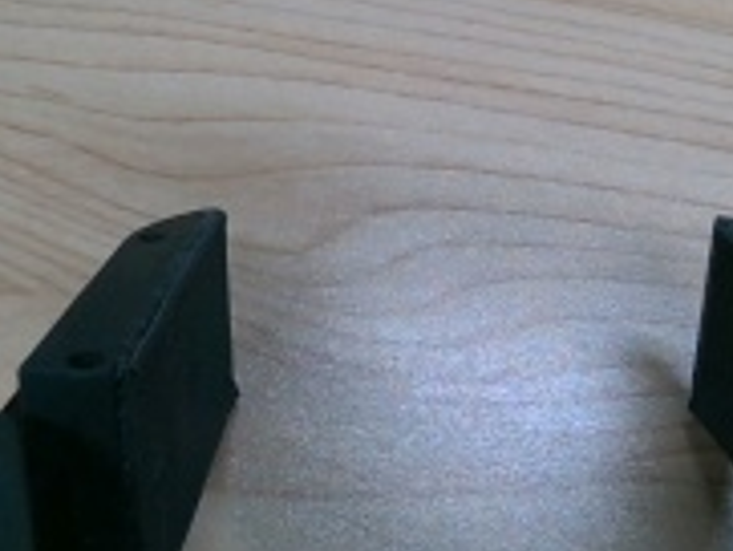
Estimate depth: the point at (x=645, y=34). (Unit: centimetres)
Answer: Around 13.8 centimetres.
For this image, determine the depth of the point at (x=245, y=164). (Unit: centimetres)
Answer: Close to 12.5 centimetres.
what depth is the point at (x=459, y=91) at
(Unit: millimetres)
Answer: It's about 132 millimetres away.
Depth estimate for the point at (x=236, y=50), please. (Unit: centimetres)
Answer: 13.5 centimetres or so.
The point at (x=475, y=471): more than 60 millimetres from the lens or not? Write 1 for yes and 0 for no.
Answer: 1
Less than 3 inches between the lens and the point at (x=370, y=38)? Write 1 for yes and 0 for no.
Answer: 0
